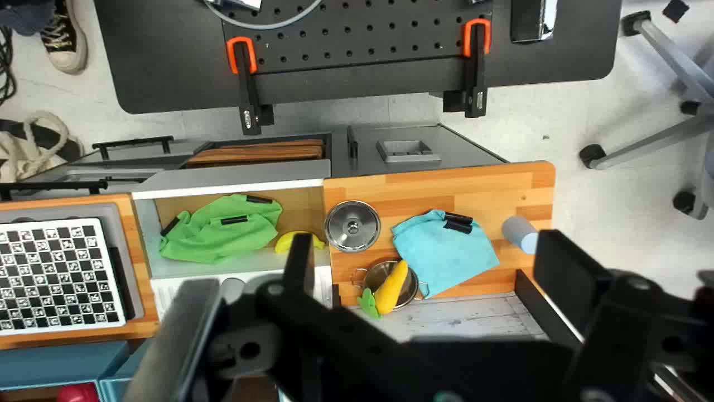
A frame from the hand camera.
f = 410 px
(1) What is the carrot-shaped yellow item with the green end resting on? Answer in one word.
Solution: Pot
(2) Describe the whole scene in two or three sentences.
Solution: The camera looks down on a small play-kitchen-like setup with wooden counters, an open compartment and several household items. A dark table with orange-tipped clamps runs along the top, and black mechanical parts fill much of the bottom. Shoes are visible on the left, and the wheeled base of a chair or stand is on the right.
(3) Give the 3D distance separating the wooden counter at column 491, row 187 and the blue towel at column 446, row 251.
Solution: About 5.4 in
(4) How far back from the lens is the point at column 670, row 285?
Solution: About 56.7 in
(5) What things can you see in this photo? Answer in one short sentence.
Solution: There are green and blue cloths, a metal pot, a round lid, yellow toy-like food, a black-and-white patterned board, wooden surfaces, shoes and some black equipment.
